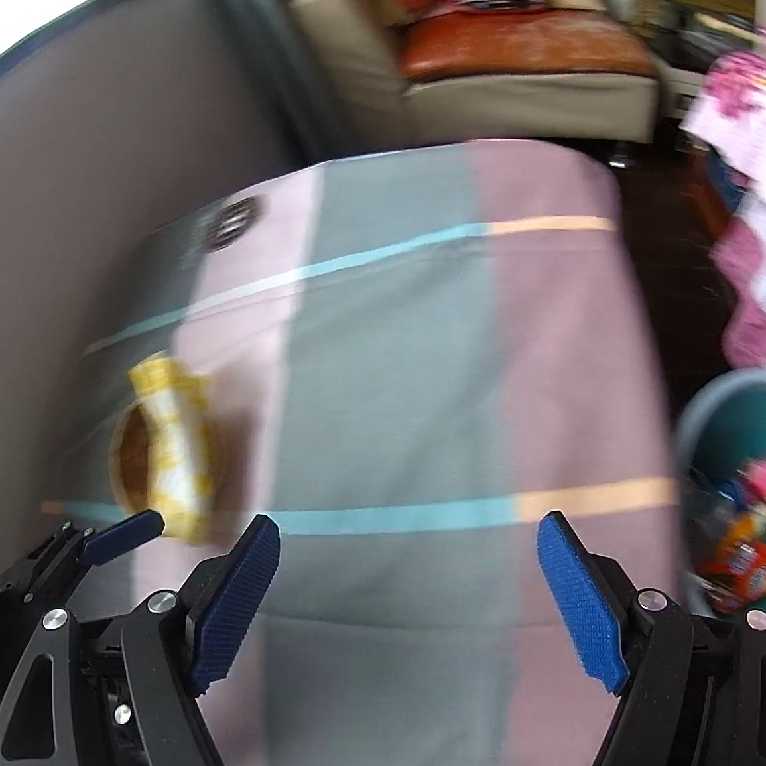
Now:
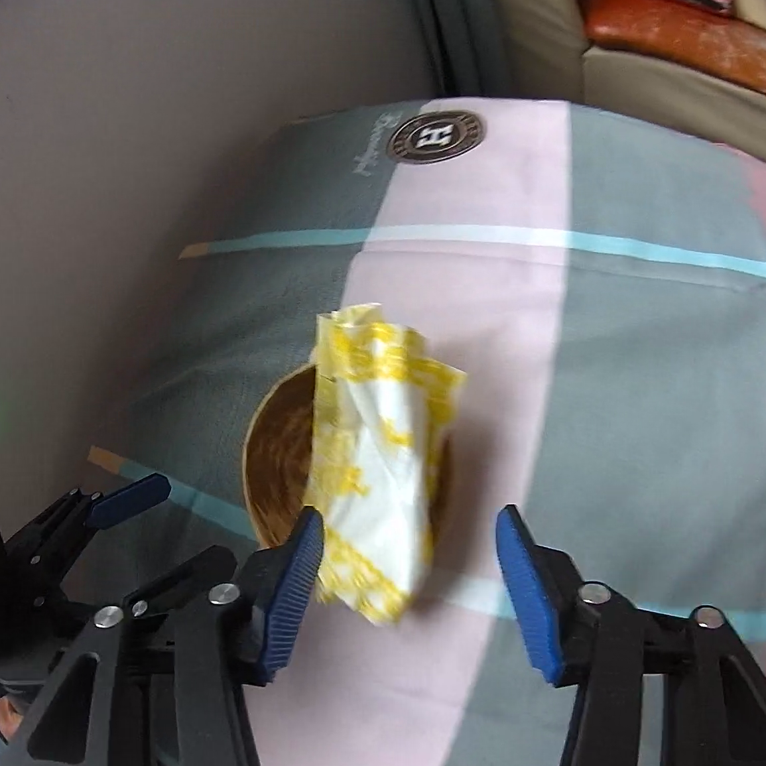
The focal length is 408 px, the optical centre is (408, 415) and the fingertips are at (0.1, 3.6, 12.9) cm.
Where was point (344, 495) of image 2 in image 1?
[164, 471]
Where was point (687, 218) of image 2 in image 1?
[400, 218]
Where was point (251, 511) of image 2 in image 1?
[121, 502]
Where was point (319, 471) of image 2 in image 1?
[151, 462]
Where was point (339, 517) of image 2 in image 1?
[163, 485]
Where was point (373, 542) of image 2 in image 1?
[178, 493]
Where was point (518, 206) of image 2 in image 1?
[274, 261]
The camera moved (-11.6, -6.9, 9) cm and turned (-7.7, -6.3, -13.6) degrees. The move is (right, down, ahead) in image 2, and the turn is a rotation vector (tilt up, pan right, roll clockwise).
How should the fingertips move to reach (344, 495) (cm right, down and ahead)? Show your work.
In image 1: (164, 471)
Lens distortion: noticeable, but triangulation still works here
Corrected for the turn = (164, 471) rotated by (7.7, 6.3, 13.6) degrees = (222, 364)
Parallax in y = 364 − 495 = -131 px
Pixels from centre = 364 − 415 = -51 px
Depth = (focal length × move down − pixels from centre × move ahead) ÷ parallax = (408 × (-6.9) − (-51) × 9) ÷ (-131) = (-2815.2 − (-459)) ÷ (-131) = -2356.2 ÷ (-131) = 18.0 cm
Right of the camera = (x − centre x) × depth ÷ focal length = (344 − 408) × 18.0 ÷ 408 = -2.8 cm
Down from the camera = (y − centre y) × depth ÷ focal length = (495 − 415) × 18.0 ÷ 408 = 3.5 cm
Offset = (right, down, depth) − fingertips = (-2.8, 3.5, 18.0) − (0.1, 3.6, 12.9) = (-2.9, -0.1, 5.1) cm
Between the fingers? no
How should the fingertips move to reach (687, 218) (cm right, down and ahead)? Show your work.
In image 1: (400, 218)
Lens distortion: too large to triangulate
Depth ≈ 20.1 cm
Right of the camera ≈ 18.6 cm
Down from the camera ≈ -13.1 cm
Offset = (right, down, depth) − fingertips = (18.6, -13.1, 20.1) − (0.1, 3.6, 12.9) = (18.5, -16.7, 7.2) cm
Between the fingers? no
